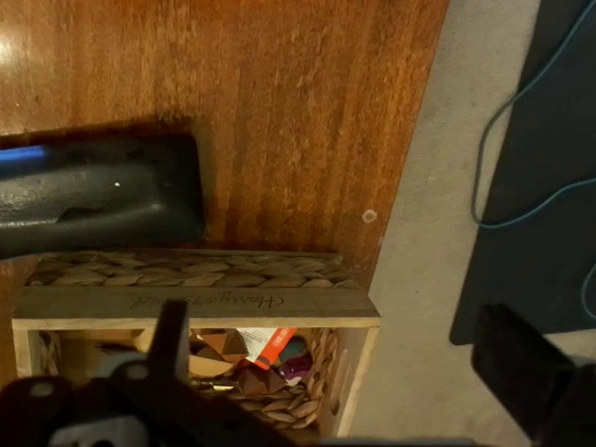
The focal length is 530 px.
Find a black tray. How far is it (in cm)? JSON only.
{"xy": [49, 207], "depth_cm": 46.8}
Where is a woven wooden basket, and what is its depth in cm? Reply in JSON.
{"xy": [225, 309], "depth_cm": 43.7}
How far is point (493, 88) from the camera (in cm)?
131.9
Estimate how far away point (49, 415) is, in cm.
9.9
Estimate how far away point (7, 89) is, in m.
0.426
